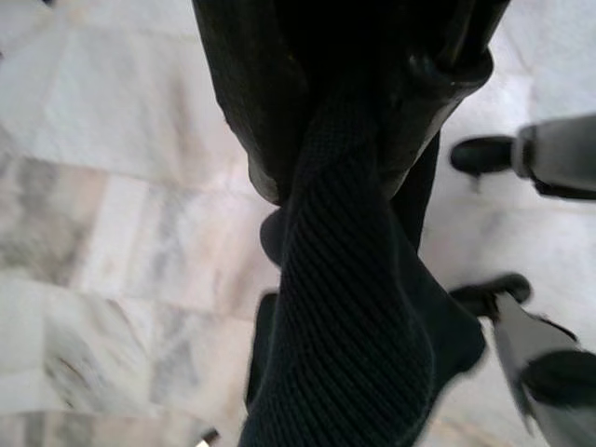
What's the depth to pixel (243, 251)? Seen from the camera, pixel (243, 251) lies at a depth of 31.1 inches.
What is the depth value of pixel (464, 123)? Seen from the camera, pixel (464, 123) lies at a depth of 26.1 inches.
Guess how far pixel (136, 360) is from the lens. The camera sees pixel (136, 360) at a depth of 34.2 inches.
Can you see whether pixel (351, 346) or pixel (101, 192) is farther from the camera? Between pixel (351, 346) and pixel (101, 192), the more distant from the lens is pixel (101, 192).
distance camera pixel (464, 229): The picture puts pixel (464, 229) at a depth of 26.7 inches.
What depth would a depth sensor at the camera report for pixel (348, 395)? Pixel (348, 395) lies at roughly 2.1 inches from the camera.
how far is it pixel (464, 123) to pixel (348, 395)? The vector from pixel (464, 123) to pixel (348, 395) has a length of 28.1 inches.
